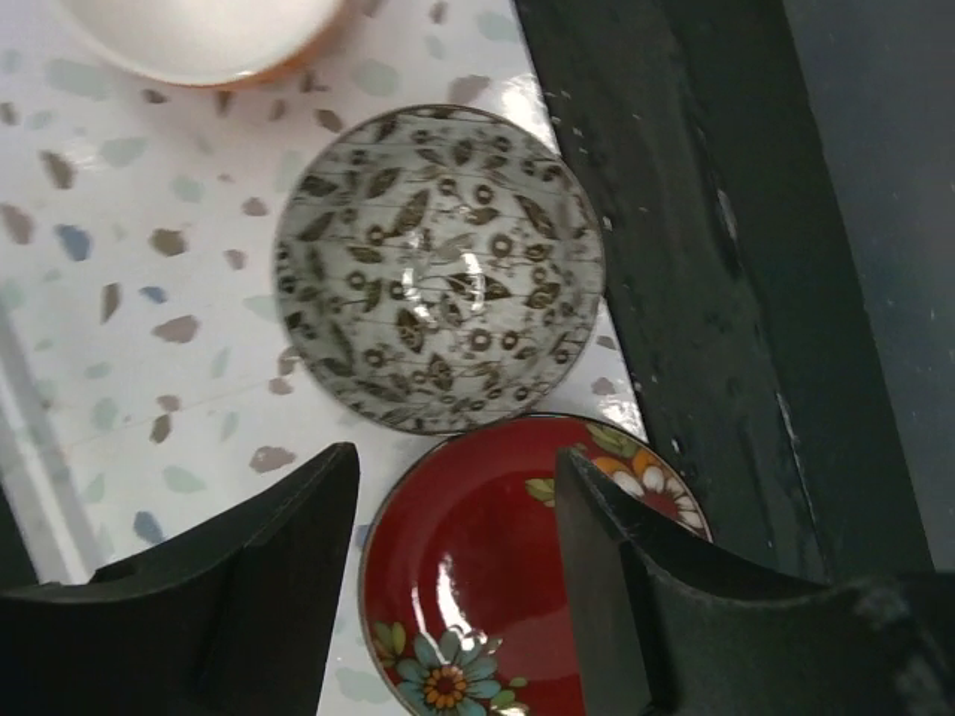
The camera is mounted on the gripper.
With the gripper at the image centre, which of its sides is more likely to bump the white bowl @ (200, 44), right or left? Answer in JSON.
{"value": "left"}
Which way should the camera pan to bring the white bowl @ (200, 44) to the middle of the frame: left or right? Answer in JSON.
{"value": "left"}
